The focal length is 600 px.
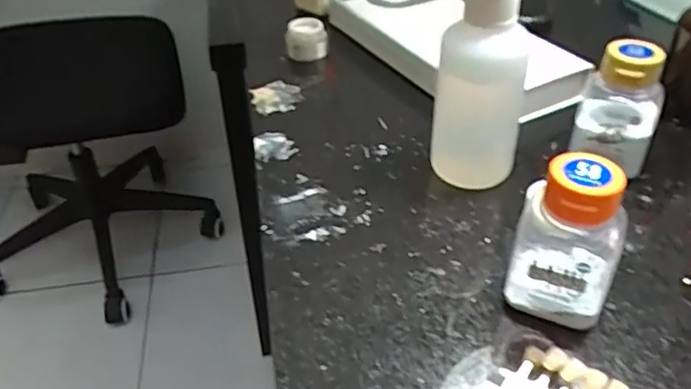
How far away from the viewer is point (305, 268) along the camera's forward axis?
0.987ft

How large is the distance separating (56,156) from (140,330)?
489 millimetres

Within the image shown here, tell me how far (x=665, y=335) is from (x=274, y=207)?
204 mm

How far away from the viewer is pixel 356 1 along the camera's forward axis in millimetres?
514

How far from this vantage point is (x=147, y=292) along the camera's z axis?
4.455ft

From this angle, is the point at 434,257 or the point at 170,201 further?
the point at 170,201

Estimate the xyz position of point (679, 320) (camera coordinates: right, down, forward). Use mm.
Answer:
(152, 57, 274)

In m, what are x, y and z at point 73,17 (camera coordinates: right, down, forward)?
(-0.711, -0.462, 1.569)

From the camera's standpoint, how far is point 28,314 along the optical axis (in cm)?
133.1

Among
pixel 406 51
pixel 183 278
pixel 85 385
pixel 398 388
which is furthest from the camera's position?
pixel 183 278

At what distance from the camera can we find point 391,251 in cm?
31.5

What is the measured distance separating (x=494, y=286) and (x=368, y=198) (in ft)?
0.30

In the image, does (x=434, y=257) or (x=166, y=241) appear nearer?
(x=434, y=257)

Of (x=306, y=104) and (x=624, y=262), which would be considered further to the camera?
(x=306, y=104)

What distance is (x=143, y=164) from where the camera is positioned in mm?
1522

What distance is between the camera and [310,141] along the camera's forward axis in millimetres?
390

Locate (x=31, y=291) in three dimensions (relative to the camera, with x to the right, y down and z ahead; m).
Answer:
(-0.706, 0.218, 1.350)

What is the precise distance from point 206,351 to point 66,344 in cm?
29.5

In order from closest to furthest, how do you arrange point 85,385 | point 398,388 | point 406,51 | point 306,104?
point 398,388, point 306,104, point 406,51, point 85,385

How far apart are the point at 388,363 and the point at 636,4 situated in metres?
0.47

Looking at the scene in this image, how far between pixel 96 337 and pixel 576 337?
1215mm

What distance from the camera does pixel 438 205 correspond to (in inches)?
13.30

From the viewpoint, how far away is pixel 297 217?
0.33m
